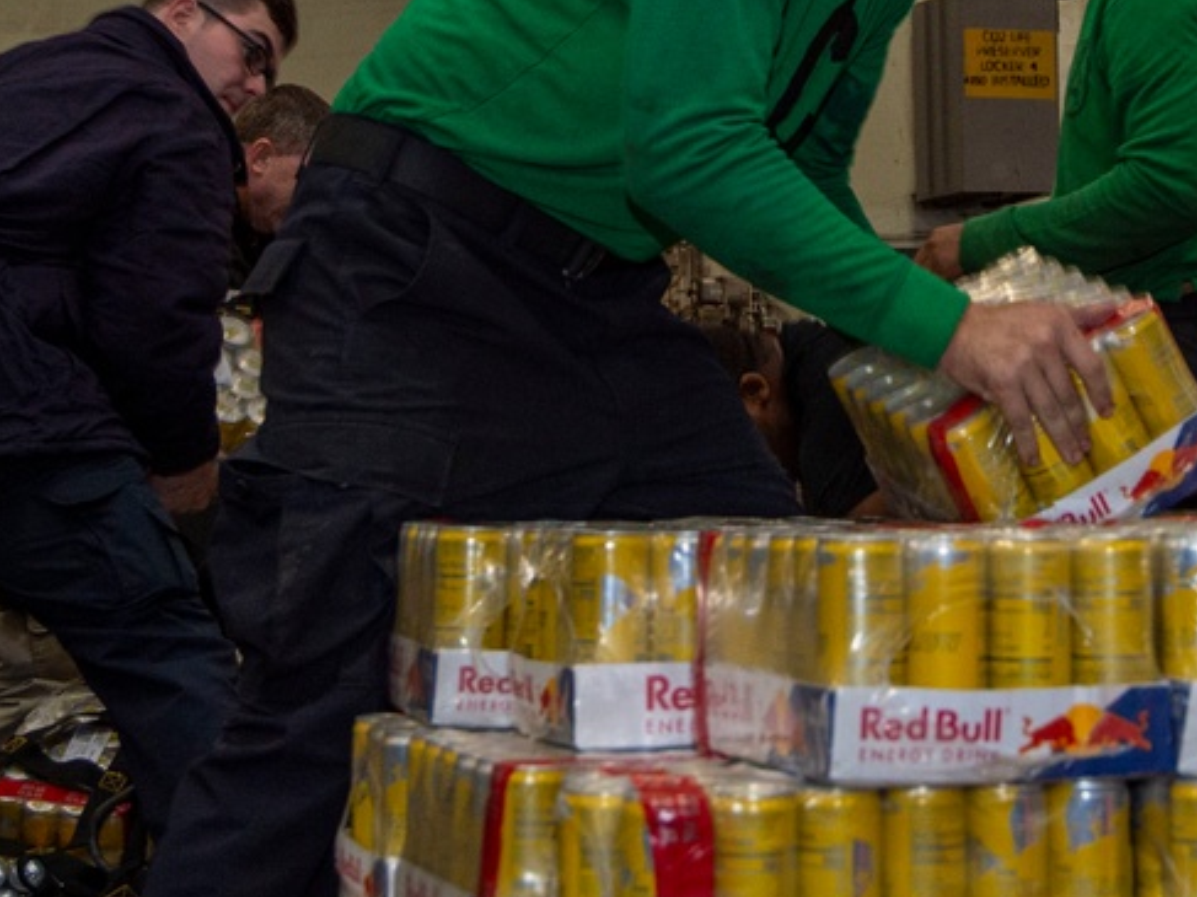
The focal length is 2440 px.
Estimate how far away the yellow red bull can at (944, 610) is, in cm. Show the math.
Edges: (945, 532), (944, 689)
Physical size ≈ 13.7 cm
Size in the image = sqrt((945 - 944)^2 + (689 - 532)^2) = 157 px
Distance from the camera = focal length * physical size / size in the image = 2440 * 13.7 / 157 = 212.9 cm
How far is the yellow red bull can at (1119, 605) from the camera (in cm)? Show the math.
Edges: (1112, 530), (1115, 684)
Physical size ≈ 13.7 cm
Size in the image = sqrt((1115 - 1112)^2 + (684 - 530)^2) = 154 px
Distance from the camera = focal length * physical size / size in the image = 2440 * 13.7 / 154 = 217.1 cm
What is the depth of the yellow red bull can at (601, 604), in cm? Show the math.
Edges: (608, 529), (607, 663)
Physical size ≈ 13.2 cm
Size in the image = sqrt((608 - 607)^2 + (663 - 529)^2) = 134 px
Distance from the camera = focal length * physical size / size in the image = 2440 * 13.2 / 134 = 240.4 cm
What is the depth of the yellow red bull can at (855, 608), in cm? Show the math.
Edges: (861, 532), (861, 686)
Physical size ≈ 13.4 cm
Size in the image = 686 - 532 = 154 px
Distance from the camera = focal length * physical size / size in the image = 2440 * 13.4 / 154 = 212.3 cm
